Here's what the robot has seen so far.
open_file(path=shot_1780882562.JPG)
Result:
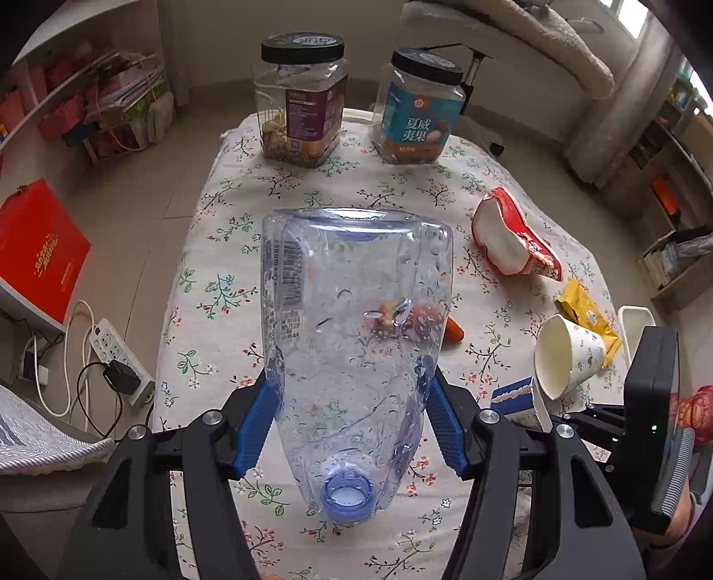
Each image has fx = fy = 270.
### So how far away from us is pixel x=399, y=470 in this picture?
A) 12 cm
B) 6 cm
A)

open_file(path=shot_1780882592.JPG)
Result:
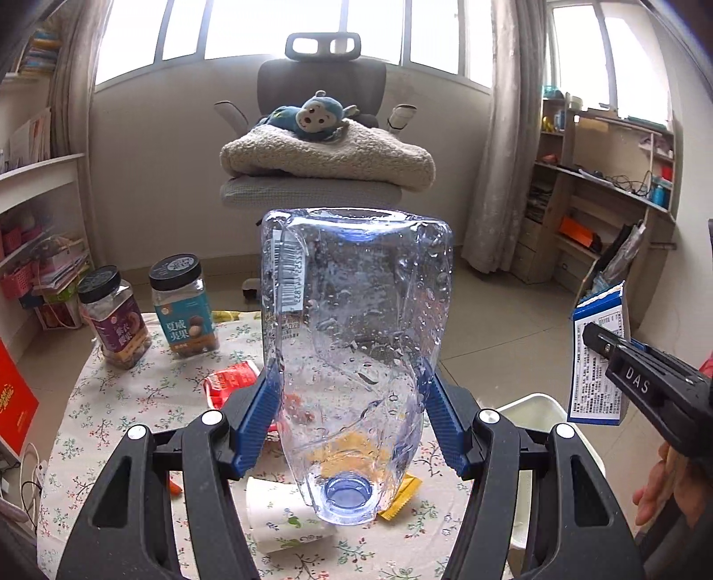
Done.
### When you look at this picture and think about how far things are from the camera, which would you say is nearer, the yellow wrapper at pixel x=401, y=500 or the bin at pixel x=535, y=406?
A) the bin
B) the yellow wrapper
B)

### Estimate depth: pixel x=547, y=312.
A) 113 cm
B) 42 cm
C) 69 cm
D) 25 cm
A)

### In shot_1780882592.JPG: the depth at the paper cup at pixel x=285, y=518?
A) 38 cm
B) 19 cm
B)

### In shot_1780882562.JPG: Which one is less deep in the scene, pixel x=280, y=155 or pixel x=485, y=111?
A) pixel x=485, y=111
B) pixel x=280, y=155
B)

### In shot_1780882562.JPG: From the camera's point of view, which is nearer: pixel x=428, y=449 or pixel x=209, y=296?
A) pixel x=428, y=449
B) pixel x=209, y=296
A)

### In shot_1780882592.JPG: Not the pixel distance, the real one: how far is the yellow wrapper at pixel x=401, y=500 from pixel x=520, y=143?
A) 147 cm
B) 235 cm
A)

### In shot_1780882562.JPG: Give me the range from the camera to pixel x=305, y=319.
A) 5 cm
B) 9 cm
B)

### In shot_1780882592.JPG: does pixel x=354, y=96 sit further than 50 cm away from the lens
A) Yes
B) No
A)

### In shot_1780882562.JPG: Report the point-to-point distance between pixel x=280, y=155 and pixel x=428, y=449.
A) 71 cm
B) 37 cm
B)

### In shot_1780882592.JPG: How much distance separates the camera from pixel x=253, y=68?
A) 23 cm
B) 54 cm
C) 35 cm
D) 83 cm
D)

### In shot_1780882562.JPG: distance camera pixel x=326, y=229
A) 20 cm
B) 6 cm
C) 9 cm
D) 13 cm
C)

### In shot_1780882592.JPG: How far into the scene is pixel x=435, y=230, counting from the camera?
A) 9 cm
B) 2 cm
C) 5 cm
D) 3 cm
A)

